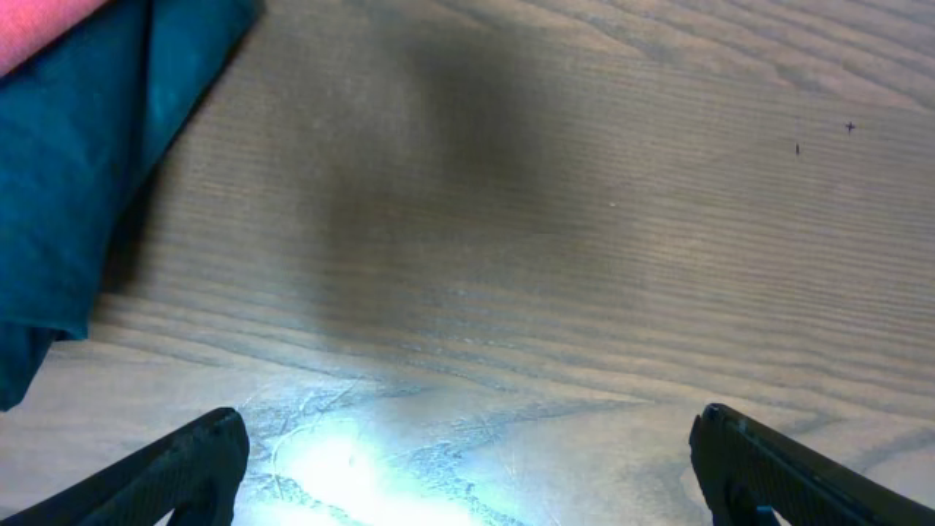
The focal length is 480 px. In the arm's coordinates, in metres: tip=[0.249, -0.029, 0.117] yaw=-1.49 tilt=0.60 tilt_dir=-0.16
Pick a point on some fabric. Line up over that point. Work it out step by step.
Fabric: at (98, 100)
Where the gripper would land: (423, 369)
Offset right in the image ≈ -0.118 m
Offset up in the image ≈ 0.097 m
Image right, in the arm's axes = (cos(yaw), sin(yaw)) = (cos(-1.49), sin(-1.49)) = (0.081, -0.997)
Image up, in the arm's axes = (-sin(yaw), cos(yaw)) = (0.997, 0.081)
Move = offset right × image right + offset up × image up = -0.118 × (0.081, -0.997) + 0.097 × (0.997, 0.081) = (0.087, 0.126) m
Goal = tip + move = (0.249, -0.029) + (0.087, 0.126) = (0.336, 0.097) m
Distance to move = √(0.087² + 0.126²) = 0.153 m
Lined up to begin with (within 0.02 m)? 0.153 ≥ 0.02, so no
